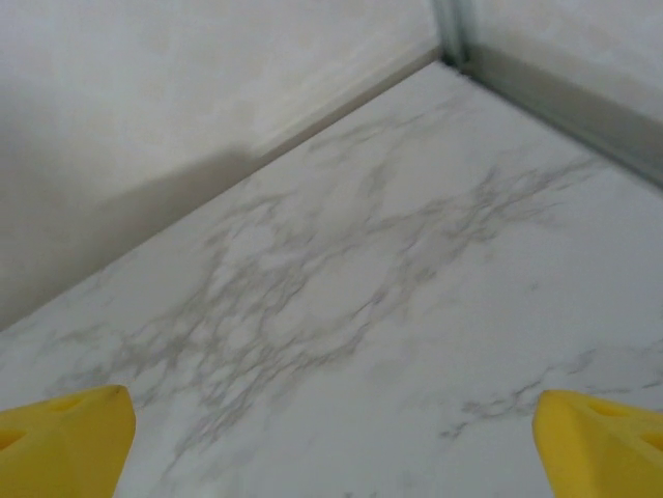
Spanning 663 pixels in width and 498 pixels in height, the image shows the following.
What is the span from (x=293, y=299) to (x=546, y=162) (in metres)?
0.229

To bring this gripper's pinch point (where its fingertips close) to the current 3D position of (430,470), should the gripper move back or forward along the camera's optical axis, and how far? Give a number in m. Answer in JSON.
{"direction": "forward", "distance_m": 0.132}

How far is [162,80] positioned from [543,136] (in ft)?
1.147

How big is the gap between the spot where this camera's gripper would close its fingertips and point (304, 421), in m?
0.195

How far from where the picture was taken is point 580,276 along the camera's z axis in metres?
0.256

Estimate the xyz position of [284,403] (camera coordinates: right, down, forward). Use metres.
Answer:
(-0.033, 0.105, 0.284)

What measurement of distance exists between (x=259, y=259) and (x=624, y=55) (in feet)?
1.097

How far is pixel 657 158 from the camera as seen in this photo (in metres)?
0.293

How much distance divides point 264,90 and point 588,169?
0.316 m

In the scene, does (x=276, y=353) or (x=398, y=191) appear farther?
(x=398, y=191)

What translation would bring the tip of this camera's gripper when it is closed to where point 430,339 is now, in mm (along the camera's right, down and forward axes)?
(65, 22, 177)

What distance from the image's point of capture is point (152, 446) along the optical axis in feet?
1.002

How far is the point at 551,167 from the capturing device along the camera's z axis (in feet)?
1.031

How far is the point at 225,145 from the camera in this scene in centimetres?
46.1

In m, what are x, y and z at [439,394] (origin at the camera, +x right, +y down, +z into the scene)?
(0.066, 0.087, 0.247)

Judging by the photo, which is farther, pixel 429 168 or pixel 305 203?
pixel 305 203

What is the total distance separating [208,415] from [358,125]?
0.321 m

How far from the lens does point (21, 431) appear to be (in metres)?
0.070

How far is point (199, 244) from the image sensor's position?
43.0 centimetres

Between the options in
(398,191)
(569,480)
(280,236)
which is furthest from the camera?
(280,236)

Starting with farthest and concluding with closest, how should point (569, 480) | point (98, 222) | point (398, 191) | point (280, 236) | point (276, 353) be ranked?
point (98, 222) > point (280, 236) > point (398, 191) > point (276, 353) > point (569, 480)

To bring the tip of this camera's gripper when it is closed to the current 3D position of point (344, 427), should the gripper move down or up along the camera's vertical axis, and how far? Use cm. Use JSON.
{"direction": "down", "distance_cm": 7.5}

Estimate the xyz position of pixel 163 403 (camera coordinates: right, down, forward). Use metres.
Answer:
(-0.135, 0.121, 0.326)

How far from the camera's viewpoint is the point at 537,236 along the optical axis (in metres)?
0.284

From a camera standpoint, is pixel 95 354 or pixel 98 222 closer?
pixel 95 354

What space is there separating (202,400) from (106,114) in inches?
11.19

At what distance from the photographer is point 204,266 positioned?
40.6 cm
